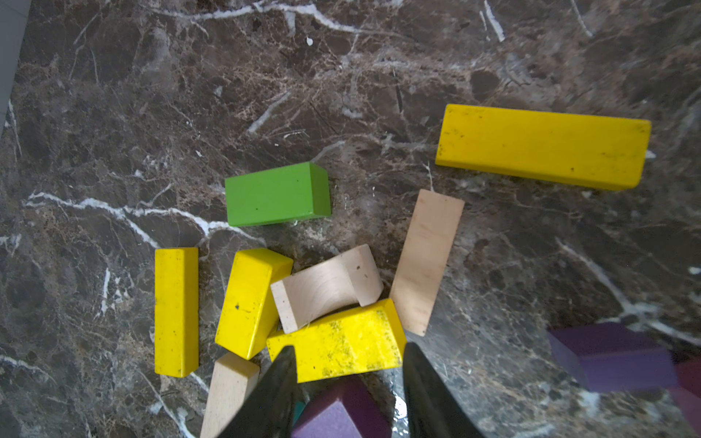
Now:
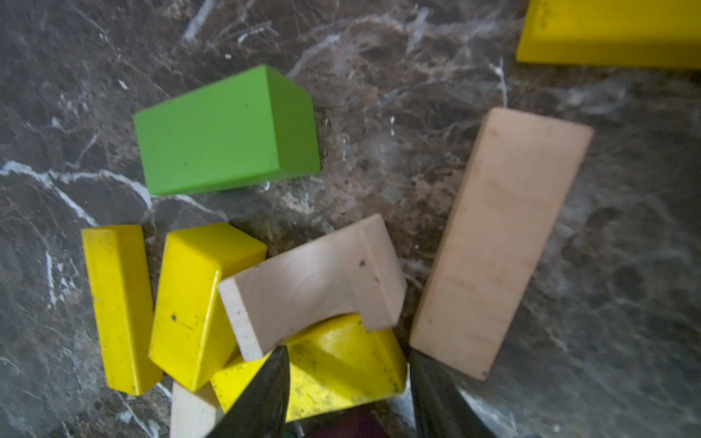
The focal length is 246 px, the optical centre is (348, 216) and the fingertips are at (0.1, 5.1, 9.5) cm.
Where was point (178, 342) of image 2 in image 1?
[239, 323]
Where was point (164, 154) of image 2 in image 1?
[243, 203]
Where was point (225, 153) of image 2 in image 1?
[282, 204]
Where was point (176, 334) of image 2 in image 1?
[238, 318]
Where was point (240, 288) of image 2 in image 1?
[285, 286]
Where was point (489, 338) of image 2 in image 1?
[425, 310]
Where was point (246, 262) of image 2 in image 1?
[284, 271]
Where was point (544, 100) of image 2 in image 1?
[450, 184]
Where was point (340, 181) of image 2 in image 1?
[342, 221]
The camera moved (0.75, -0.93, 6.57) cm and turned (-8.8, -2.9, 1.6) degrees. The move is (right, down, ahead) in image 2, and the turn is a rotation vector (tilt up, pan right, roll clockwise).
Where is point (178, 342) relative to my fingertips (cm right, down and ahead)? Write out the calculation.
Same point in image 1: (239, 323)
Lens distortion: small
With the camera's turn undone = (239, 323) rotated by (8.8, 2.9, -1.6) degrees = (261, 282)
Parallax in x = 261 - 178 = 83 px
Pixels from centre = 261 - 348 = -87 px
Depth = (focal length · move right - pixels from centre · move ahead) / parallax = (246 · 0.75 - (-87) · 6.57) / 83 = (184.5 - (-571.59)) / 83 = 756.09 / 83 = 9.1 cm
Right of the camera ≈ -6.3 cm
Down from the camera ≈ 4.4 cm
Offset = (right, down, depth) - fingertips = (-6.3, 4.4, 9.1) - (0.1, 5.1, 9.5) = (-6.4, -0.7, -0.4) cm
Would closing now pinch that exact spot? no
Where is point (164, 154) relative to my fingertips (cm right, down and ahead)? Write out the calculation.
Same point in image 1: (243, 203)
Lens distortion: small
With the camera's turn undone = (243, 203) rotated by (8.8, 2.9, -1.6) degrees = (255, 168)
Parallax in x = 255 - 164 = 91 px
Pixels from centre = 255 - 348 = -93 px
Depth = (focal length · move right - pixels from centre · move ahead) / parallax = (246 · 0.75 - (-93) · 6.57) / 91 = (184.5 - (-611.01)) / 91 = 795.51 / 91 = 8.7 cm
Right of the camera = (x - centre x) · depth / focal length = (164 - 348) · 8.7 / 246 = -6.5 cm
Down from the camera = (y - centre y) · depth / focal length = (154 - 216) · 8.7 / 246 = -2.2 cm
Offset = (right, down, depth) - fingertips = (-6.5, -2.2, 8.7) - (0.1, 5.1, 9.5) = (-6.6, -7.3, -0.8) cm
Would closing now pinch that exact spot? no
